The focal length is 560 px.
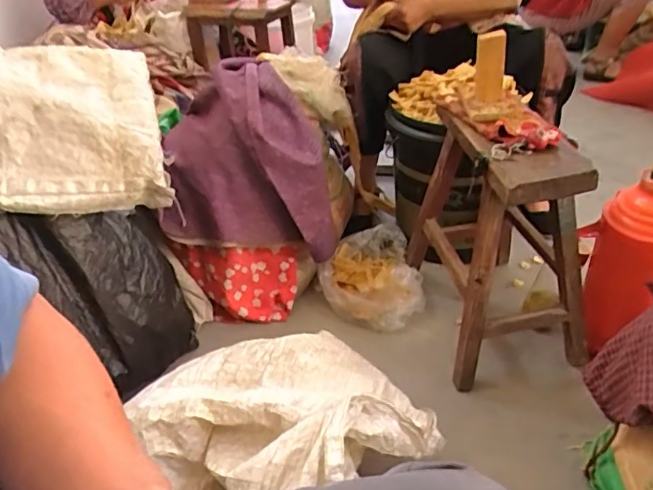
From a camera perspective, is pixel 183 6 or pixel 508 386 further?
pixel 183 6

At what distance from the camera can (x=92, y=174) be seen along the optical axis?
0.849 meters

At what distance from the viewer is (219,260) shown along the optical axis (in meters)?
1.223

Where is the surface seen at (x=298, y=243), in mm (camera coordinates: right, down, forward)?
(-62, -2, 1258)

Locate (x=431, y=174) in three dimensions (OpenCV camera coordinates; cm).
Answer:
(23.1, -15.7, 123.1)

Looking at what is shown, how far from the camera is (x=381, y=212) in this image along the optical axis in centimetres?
151.3

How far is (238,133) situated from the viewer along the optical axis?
1.116 m

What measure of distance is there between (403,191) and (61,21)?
57.41 inches

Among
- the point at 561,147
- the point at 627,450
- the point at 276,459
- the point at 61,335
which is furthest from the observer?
the point at 561,147

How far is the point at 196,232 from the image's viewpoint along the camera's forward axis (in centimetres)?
118.7

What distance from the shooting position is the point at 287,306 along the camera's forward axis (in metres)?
1.261

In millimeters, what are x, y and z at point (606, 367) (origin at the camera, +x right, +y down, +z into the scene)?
(386, 168, 767)

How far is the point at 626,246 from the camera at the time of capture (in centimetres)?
99.0

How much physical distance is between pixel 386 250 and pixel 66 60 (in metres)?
0.823

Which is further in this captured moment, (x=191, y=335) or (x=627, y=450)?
(x=191, y=335)

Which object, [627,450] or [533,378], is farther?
[533,378]

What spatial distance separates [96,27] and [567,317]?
1890 millimetres

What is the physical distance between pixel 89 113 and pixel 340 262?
65.1 centimetres

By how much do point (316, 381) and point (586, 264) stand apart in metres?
0.632

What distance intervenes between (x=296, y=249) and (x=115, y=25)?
53.33 inches

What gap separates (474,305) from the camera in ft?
3.282

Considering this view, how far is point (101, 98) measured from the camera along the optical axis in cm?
90.7

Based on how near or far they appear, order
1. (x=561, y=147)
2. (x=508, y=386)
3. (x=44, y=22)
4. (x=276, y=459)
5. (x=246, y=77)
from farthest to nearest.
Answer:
1. (x=44, y=22)
2. (x=246, y=77)
3. (x=508, y=386)
4. (x=561, y=147)
5. (x=276, y=459)
